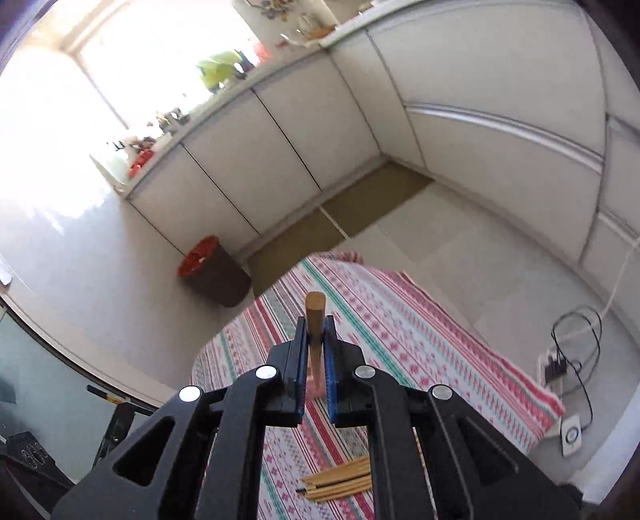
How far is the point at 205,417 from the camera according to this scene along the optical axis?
0.063 metres

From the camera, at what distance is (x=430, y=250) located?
2.585 feet

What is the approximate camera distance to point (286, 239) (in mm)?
1291

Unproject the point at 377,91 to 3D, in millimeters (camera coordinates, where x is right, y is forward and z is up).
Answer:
(250, 803, 704)

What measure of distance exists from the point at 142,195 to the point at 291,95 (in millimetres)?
850

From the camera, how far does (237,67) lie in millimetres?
1116

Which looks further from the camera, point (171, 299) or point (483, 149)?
point (171, 299)

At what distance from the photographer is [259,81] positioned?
83.8 cm

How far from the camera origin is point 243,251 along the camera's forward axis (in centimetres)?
131.8

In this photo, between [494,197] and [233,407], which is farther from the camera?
[494,197]

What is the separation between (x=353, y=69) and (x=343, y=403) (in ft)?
3.768

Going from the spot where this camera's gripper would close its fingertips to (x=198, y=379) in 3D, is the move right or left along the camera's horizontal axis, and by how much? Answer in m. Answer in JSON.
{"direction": "left", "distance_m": 0.327}

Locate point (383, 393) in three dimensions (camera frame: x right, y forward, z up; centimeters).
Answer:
(2.1, 6.9, -4.1)

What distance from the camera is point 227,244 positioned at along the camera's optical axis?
125.9cm

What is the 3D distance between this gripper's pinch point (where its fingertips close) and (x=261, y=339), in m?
0.466

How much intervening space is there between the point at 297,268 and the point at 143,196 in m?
0.918

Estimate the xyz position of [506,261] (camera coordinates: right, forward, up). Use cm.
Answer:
(58.9, 59.7, 1.0)

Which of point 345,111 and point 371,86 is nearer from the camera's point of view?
point 371,86

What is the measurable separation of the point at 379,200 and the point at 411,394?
1120 millimetres

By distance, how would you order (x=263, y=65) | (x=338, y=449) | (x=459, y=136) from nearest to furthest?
(x=338, y=449), (x=459, y=136), (x=263, y=65)

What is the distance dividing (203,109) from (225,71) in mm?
298

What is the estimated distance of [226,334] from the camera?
625mm

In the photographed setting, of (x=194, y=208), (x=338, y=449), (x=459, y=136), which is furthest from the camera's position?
(x=194, y=208)

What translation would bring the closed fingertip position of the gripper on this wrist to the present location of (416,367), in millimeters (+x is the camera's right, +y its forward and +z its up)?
(159, 216, -128)

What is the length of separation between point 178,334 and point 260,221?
700 millimetres

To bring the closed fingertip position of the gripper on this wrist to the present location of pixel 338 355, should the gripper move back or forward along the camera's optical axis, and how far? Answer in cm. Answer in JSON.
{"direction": "back", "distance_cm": 3.7}

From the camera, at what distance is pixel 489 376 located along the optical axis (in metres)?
0.268
